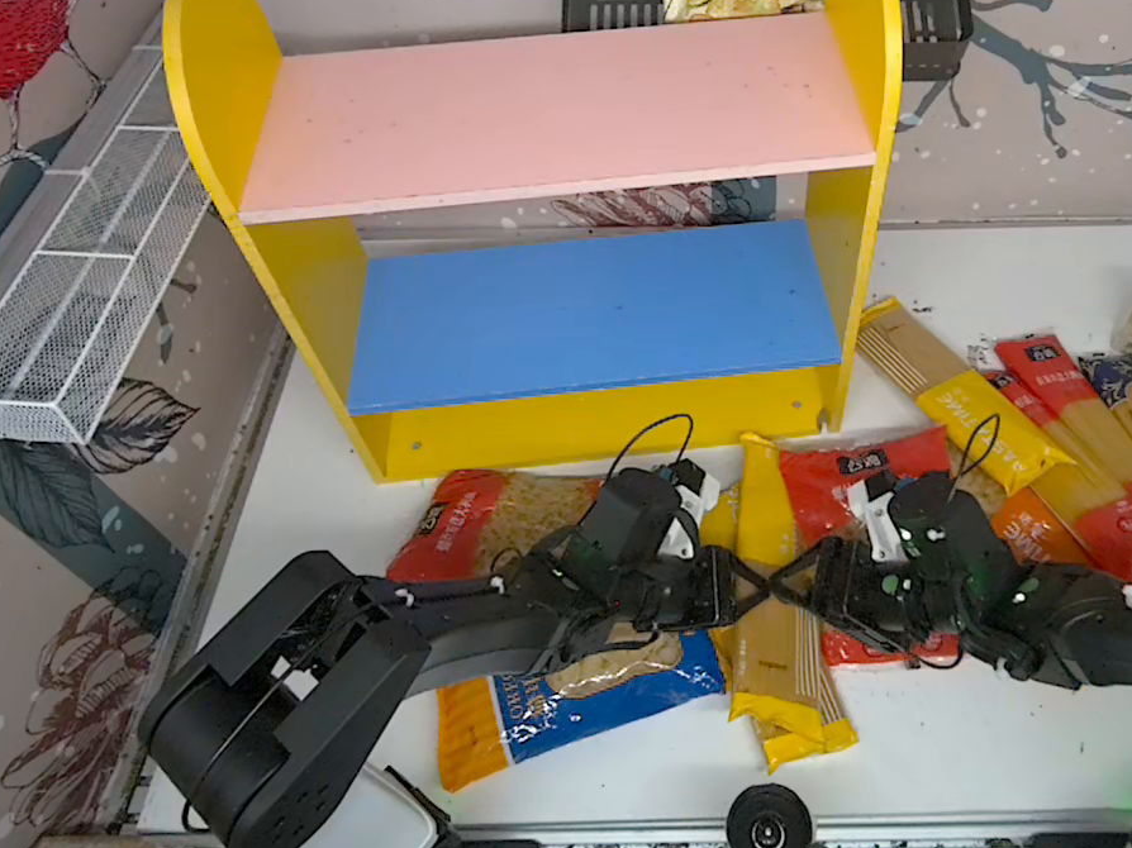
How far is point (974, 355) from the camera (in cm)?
110.4
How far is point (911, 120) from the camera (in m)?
1.168
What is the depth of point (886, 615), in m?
0.762
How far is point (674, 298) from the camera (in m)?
0.969
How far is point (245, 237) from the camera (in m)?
0.706
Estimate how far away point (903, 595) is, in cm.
74.8
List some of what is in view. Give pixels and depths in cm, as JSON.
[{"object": "white wire mesh basket", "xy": [39, 361], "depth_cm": 71.2}]
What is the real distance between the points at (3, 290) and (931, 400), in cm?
84.1
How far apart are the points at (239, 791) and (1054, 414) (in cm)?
83.2
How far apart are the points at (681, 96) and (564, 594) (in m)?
0.408
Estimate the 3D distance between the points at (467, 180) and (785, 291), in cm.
38.4
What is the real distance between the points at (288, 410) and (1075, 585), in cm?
86.5
